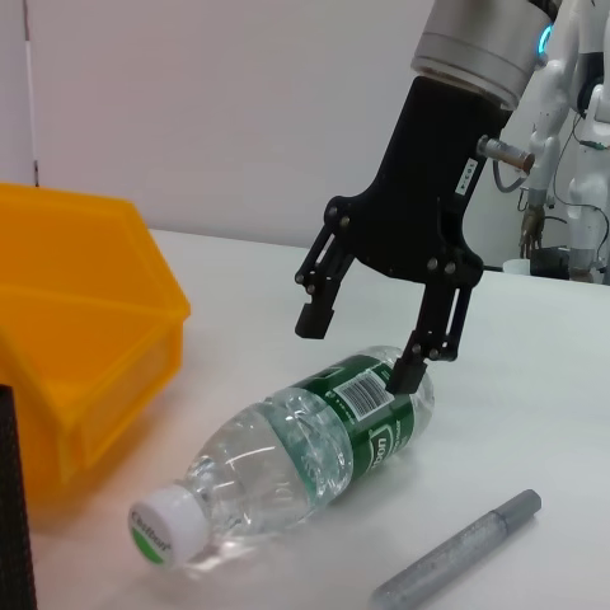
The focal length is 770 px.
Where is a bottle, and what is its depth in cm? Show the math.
Position in the image: (292, 450)
Opposite edges: (249, 406), (313, 512)
Size in the image = sqrt((313 - 249)**2 + (512 - 406)**2) = 124 px
Actual size ~ 5.7 cm
Depth = focal length * actual size / size in the image = 770 * 5.7 / 124 = 35.4 cm
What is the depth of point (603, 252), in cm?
196.8
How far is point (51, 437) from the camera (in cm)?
33.3
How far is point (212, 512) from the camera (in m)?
0.323
